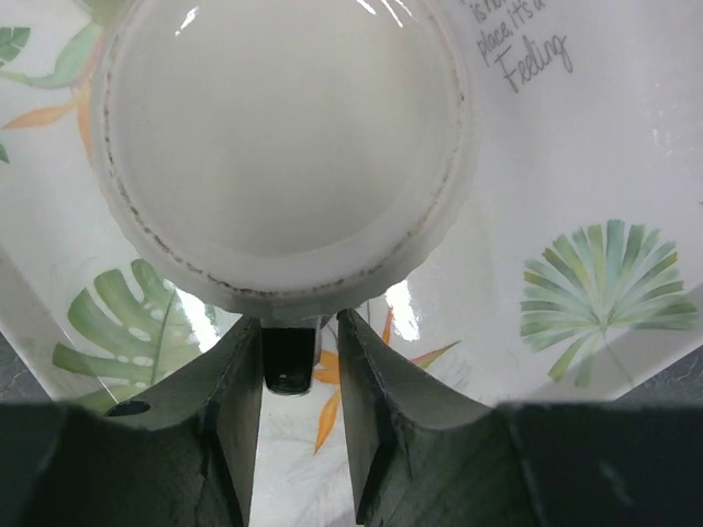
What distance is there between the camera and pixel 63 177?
18.5 centimetres

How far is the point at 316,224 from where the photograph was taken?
101 mm

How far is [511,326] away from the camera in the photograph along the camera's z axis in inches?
8.06

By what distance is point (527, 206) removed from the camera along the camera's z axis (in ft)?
0.655

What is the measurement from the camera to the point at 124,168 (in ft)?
0.308

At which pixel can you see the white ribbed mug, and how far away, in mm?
(282, 143), 100 mm

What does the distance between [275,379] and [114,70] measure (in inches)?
3.57

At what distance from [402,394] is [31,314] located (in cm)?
17.6

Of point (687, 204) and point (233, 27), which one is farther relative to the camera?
point (687, 204)

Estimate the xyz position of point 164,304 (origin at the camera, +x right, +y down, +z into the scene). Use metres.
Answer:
(-0.079, 0.017, 0.193)

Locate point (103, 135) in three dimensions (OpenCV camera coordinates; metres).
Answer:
(-0.051, -0.026, 0.093)

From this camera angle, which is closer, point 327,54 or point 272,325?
point 327,54

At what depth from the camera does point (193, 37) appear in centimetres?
9.7

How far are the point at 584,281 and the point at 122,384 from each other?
0.656ft

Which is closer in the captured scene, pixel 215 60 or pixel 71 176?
pixel 215 60

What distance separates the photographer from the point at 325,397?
0.662ft

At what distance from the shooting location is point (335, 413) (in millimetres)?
203

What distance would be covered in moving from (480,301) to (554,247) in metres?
0.037
